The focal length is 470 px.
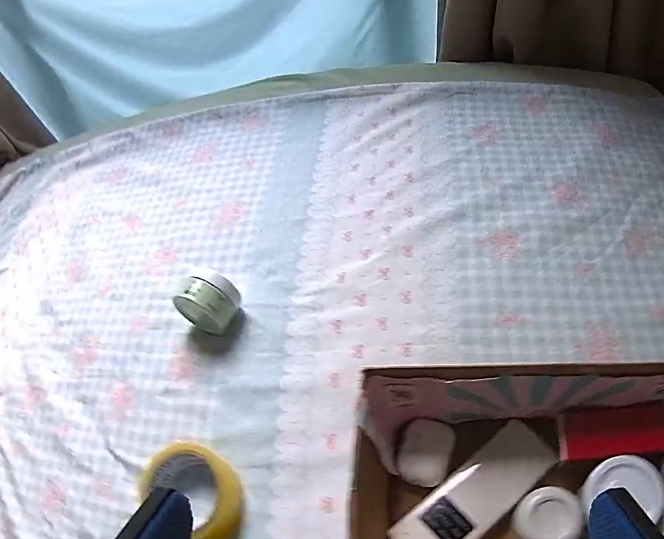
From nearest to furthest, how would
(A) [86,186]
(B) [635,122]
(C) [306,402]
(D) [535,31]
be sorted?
(C) [306,402]
(B) [635,122]
(D) [535,31]
(A) [86,186]

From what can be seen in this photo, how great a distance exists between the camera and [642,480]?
275 mm

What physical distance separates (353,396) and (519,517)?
0.20m

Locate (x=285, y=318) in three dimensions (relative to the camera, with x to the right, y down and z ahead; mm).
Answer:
(-51, 53, 509)

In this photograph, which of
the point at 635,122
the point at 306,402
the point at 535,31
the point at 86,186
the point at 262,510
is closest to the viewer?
the point at 262,510

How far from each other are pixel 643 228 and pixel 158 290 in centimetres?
60.3

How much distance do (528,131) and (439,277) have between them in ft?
0.95

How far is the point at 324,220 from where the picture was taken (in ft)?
1.90

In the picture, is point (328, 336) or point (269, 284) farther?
point (269, 284)

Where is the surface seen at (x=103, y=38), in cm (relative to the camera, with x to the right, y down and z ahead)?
(-56.8, -59.2, 96.5)

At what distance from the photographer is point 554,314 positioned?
43.7 centimetres

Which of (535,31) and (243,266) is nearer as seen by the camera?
(243,266)

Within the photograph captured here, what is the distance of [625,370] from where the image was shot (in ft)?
0.98

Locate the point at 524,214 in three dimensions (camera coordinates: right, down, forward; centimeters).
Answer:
(22.1, -7.0, 51.8)

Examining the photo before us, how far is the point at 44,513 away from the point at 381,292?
47.2 centimetres

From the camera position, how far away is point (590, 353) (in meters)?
0.40

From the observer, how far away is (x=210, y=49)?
100.4 centimetres

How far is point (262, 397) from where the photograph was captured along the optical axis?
458mm

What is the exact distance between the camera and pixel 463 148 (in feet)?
2.00

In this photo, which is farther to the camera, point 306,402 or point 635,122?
point 635,122

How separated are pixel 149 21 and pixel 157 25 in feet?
0.08

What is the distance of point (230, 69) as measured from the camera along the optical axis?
104.3 centimetres

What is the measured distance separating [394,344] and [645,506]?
0.28 m
